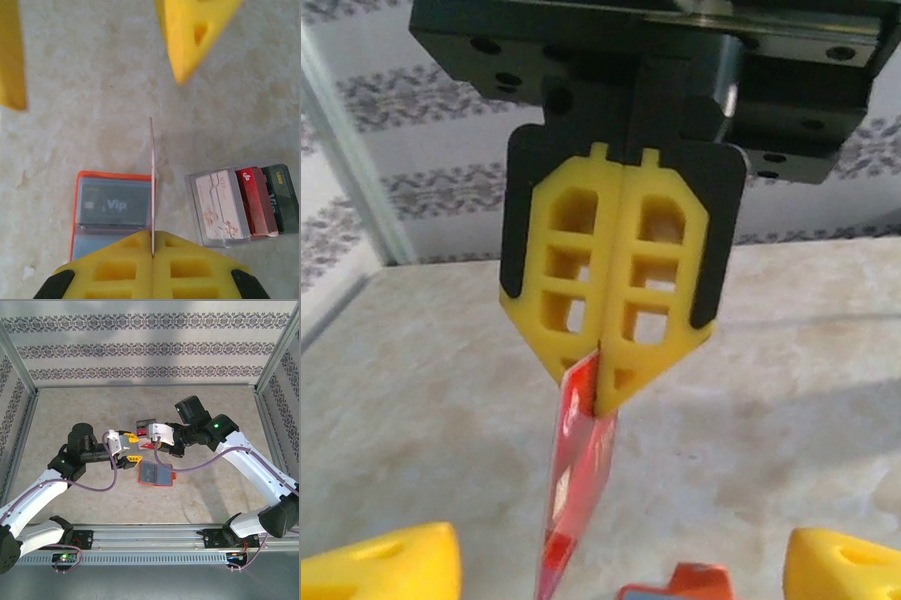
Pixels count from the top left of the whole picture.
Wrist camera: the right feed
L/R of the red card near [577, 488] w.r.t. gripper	left
